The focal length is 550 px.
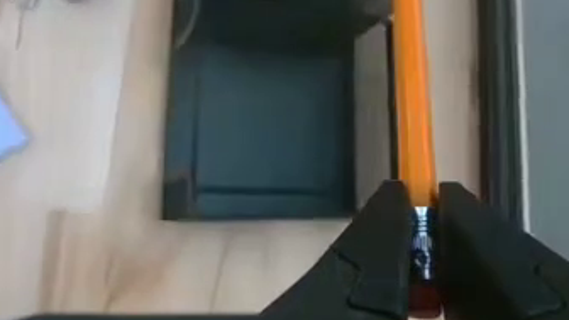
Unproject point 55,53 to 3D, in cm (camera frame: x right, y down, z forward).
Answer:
(-10.4, -5.0, 26.8)

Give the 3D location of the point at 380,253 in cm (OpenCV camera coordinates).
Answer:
(1.3, 1.2, 7.5)

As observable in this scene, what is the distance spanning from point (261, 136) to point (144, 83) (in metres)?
0.064

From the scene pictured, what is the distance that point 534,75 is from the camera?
5.223ft

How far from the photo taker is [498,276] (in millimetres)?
66

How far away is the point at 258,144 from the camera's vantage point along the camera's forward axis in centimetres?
29.7

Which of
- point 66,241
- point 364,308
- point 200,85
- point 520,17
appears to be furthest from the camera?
point 520,17

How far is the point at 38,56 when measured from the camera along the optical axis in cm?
26.5

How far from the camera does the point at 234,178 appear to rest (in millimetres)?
289

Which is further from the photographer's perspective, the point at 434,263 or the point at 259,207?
the point at 259,207

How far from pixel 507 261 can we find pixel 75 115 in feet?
0.776

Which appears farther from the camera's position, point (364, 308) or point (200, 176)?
point (200, 176)

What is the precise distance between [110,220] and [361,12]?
15.5 centimetres

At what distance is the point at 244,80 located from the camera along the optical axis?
29.7cm

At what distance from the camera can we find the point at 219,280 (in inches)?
11.22

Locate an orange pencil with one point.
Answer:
[403,21]

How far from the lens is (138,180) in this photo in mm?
276

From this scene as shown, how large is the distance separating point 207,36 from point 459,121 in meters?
0.173
